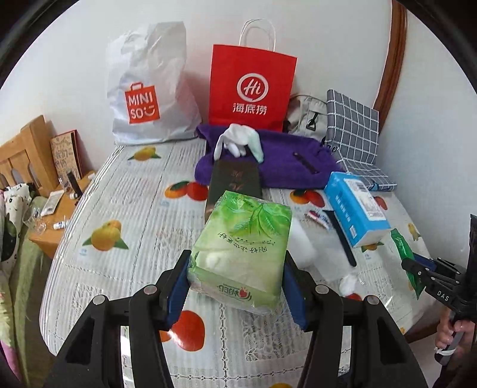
What does the light green tissue pack near (241, 248) measure across, in centimetres?
Answer: 5.2
Determine whether the white shopping bag near (149, 98) or the purple towel near (283, 161) is closer to the camera.
Answer: white shopping bag
depth check: the fruit-print table near (128, 269) vs the red paper bag near (250, 87), which is farther
Answer: red paper bag
